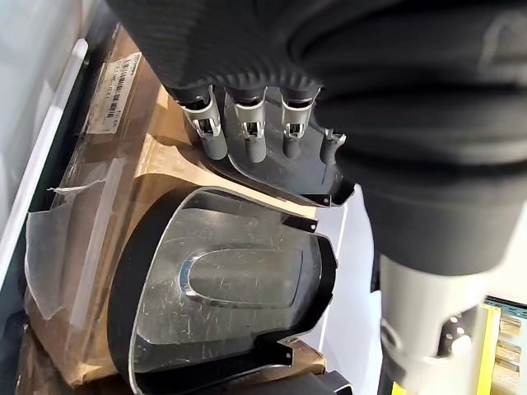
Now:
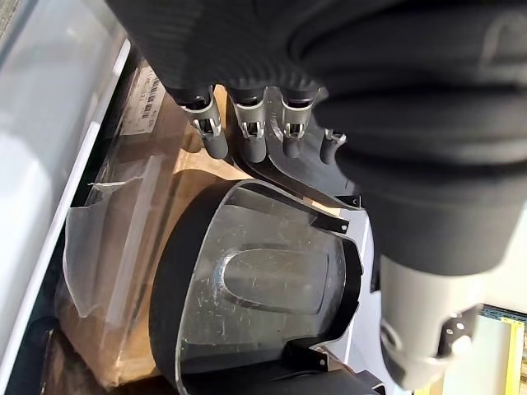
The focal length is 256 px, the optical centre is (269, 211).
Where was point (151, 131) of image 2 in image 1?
[115, 132]
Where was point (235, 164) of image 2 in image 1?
[204, 167]
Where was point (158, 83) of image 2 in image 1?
[123, 81]
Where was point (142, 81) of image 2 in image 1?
[109, 77]
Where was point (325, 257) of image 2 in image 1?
[299, 254]
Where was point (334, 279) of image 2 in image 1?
[309, 273]
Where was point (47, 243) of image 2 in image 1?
[2, 253]
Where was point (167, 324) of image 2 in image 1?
[122, 329]
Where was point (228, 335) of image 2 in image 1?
[194, 333]
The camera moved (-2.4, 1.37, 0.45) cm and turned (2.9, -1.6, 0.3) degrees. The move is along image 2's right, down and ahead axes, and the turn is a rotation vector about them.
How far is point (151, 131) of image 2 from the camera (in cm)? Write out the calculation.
In image 1: (115, 132)
Lens distortion: small
Corrected for the turn = (115, 132) rotated by (-2.9, 1.6, -0.3) degrees = (126, 148)
Shift in x = 126 - 151 = -25 px
Pixels from centre = 126 - 269 = -143 px
Depth = (focal length * move right - pixels from centre * move ahead) / shift = (256 * (-2.4) - (-143) * 0.45) / (-25) = (-614.4 - (-64.35)) / (-25) = -550.05 / (-25) = 22.0 cm
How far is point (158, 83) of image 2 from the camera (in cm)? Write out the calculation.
In image 1: (123, 81)
Lens distortion: small
Corrected for the turn = (123, 81) rotated by (-2.9, 1.6, -0.3) degrees = (135, 99)
Shift in x = 135 - 158 = -23 px
Pixels from centre = 135 - 269 = -134 px
Depth = (focal length * move right - pixels from centre * move ahead) / shift = (256 * (-2.4) - (-134) * 0.45) / (-23) = (-614.4 - (-60.3)) / (-23) = -554.1 / (-23) = 24.1 cm
